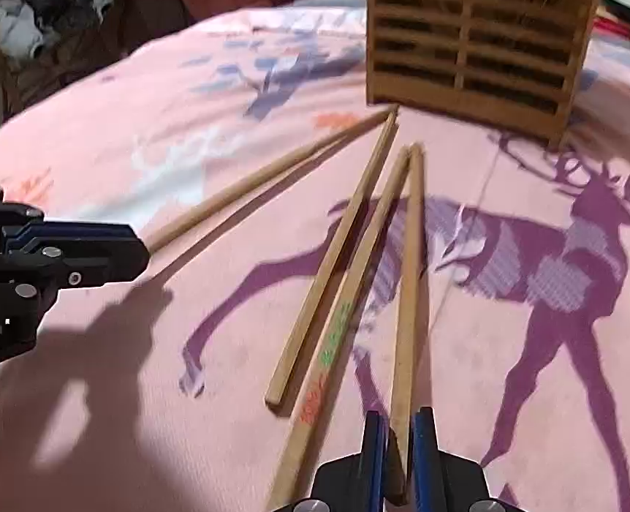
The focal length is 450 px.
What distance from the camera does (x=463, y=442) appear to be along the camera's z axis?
0.123 m

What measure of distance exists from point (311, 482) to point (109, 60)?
93.47 inches

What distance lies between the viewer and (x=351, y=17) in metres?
0.502

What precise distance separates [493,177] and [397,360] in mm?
130

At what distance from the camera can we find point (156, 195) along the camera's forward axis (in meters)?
0.244

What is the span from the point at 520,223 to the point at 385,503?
0.143 meters

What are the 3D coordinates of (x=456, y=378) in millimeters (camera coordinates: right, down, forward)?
(46, 40, 140)

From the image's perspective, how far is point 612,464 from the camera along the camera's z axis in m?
0.104

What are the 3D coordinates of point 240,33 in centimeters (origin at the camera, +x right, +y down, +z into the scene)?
(-10.9, -29.3, 54.0)

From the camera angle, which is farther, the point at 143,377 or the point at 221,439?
the point at 143,377

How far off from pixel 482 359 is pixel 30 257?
0.521 ft

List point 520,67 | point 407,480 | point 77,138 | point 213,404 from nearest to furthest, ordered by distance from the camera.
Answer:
1. point 407,480
2. point 213,404
3. point 520,67
4. point 77,138

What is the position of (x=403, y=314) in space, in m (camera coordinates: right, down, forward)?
(0.033, 0.022, 0.163)

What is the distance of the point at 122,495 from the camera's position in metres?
0.122

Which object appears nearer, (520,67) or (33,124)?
(520,67)

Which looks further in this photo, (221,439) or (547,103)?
(547,103)

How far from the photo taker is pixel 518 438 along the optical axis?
119mm

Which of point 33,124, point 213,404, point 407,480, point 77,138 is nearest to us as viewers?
point 407,480

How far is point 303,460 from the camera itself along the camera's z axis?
126mm

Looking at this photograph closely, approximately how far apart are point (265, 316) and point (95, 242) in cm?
7.3

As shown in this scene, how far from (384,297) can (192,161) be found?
16.0 centimetres

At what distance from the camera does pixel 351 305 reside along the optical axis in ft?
0.557

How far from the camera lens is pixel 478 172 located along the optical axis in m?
0.232
